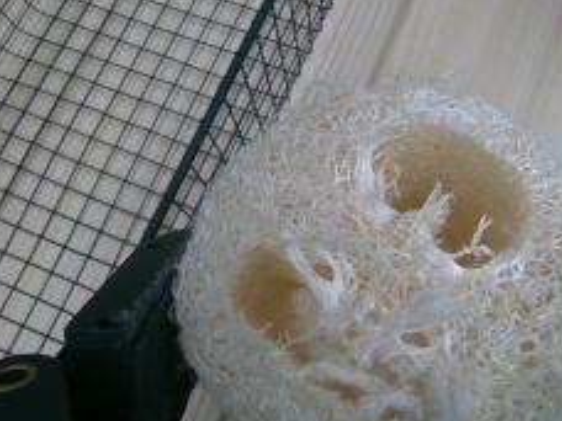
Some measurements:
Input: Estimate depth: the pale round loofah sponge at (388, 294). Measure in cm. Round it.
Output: 7 centimeters.
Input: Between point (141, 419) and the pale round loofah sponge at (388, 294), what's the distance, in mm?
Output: 36 millimeters.
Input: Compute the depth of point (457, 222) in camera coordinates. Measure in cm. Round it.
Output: 8 centimeters.
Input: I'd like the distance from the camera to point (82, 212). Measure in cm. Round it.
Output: 26 centimeters.
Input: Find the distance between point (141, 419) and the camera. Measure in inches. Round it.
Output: 3 inches.
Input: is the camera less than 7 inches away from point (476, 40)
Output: No.
